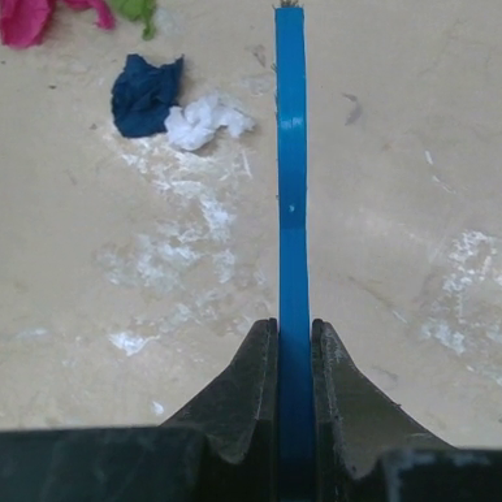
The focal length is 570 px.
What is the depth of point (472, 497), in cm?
3.3
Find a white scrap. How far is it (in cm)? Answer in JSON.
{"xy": [193, 121], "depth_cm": 36.3}
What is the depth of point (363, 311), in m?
0.353
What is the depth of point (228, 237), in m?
0.363
